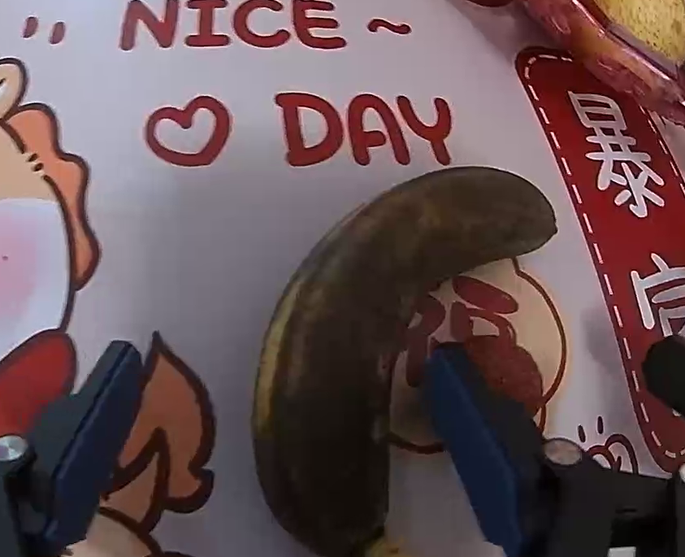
Question: What is the range offset of the spot at pixel <612, 270> behind the spot at pixel <132, 486> in inches? No need to be exact.
Answer: 3

Question: Tell me which of the spot at pixel <75, 158> and the spot at pixel <240, 97> is more distant from the lens.
Answer: spot at pixel <240, 97>

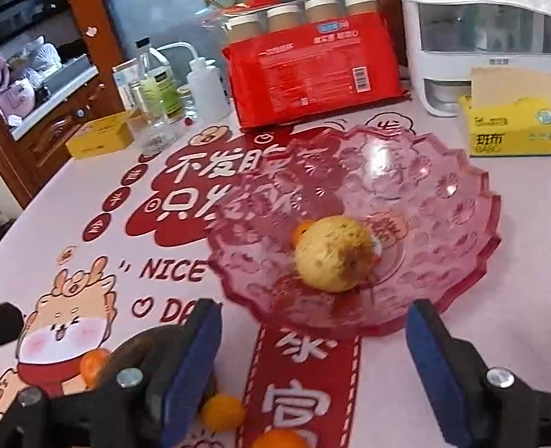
Question: What is the range offset of the spot at pixel <312, 5> behind the spot at pixel <329, 433> in inches? No need to be exact.
Answer: 11

Question: Tell me which of the spot at pixel <94, 310> and the spot at pixel <95, 94> is more distant from the lens.
Answer: spot at pixel <95, 94>

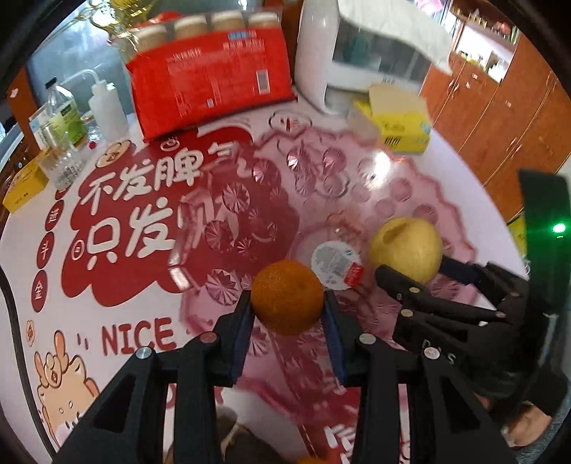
Question: What is the range offset of the spot at pixel <230, 127> behind the spot at pixel <280, 248> in inches? No need to be exact.
Answer: 4

Question: Tell me which of the spot at pixel <347, 168> and the spot at pixel <161, 364> is more distant from the lens.
Answer: spot at pixel <347, 168>

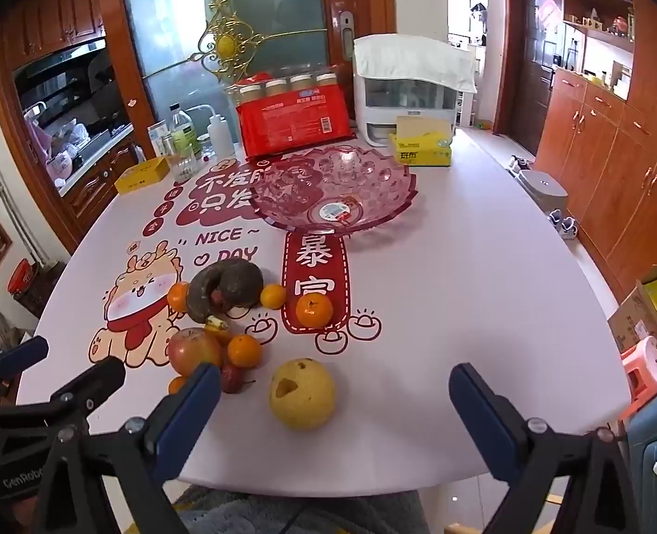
Question: What is the range offset of the spot at pixel <217, 54> behind the spot at pixel <369, 490> in inches? No need to be exact.
Answer: 16

Question: Tell me which of the spot at pixel <358, 460> and the spot at pixel <526, 129> is more distant from the lens.
Answer: spot at pixel <526, 129>

